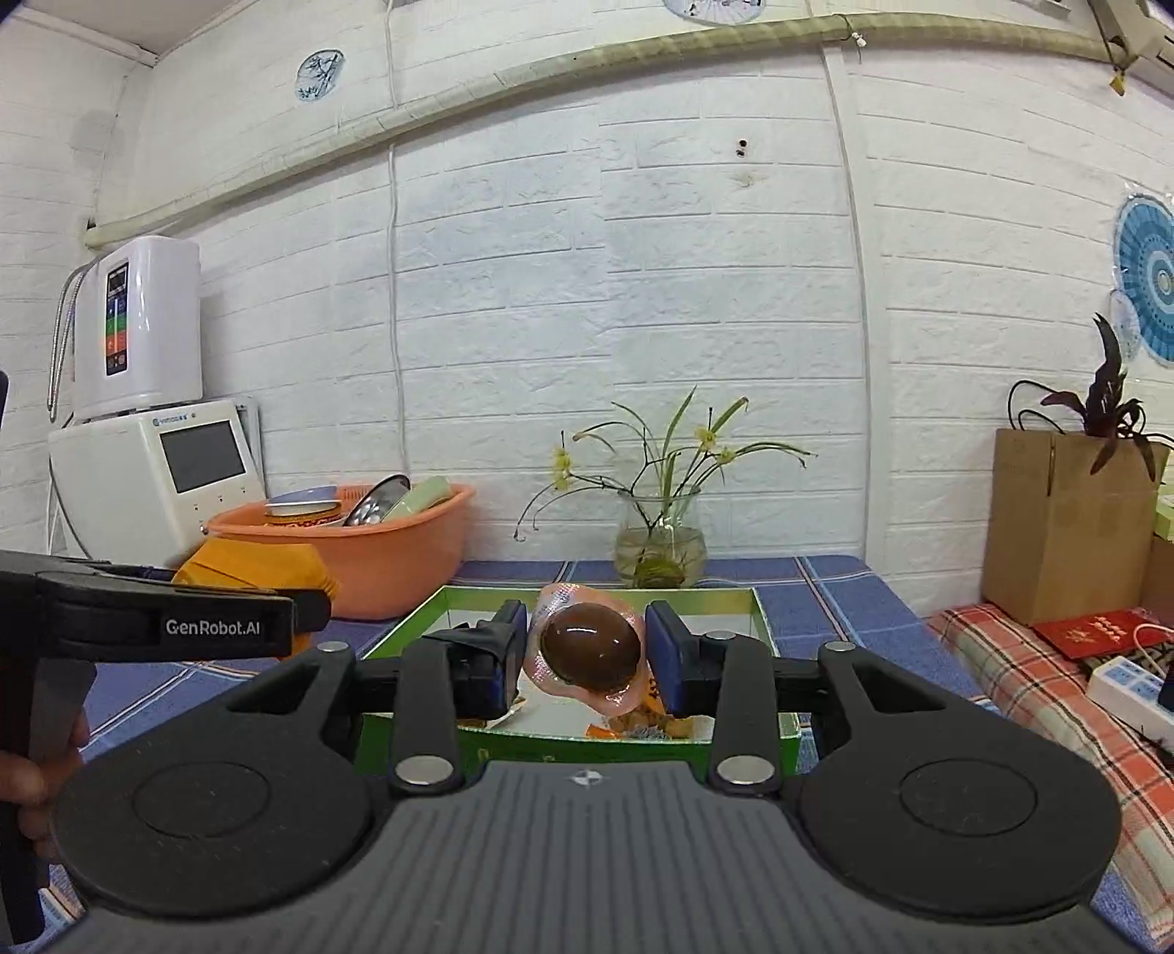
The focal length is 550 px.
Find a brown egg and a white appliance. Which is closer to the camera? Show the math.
Brown egg: at (588, 643), depth ≈ 13.0 cm
White appliance: at (140, 481), depth ≈ 59.7 cm
Depths: 13.0 < 59.7
Closer to the camera: brown egg
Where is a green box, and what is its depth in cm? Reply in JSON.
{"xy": [706, 610], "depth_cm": 43.7}
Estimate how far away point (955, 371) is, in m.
0.622
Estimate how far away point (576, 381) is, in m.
0.716
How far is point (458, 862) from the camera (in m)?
0.041
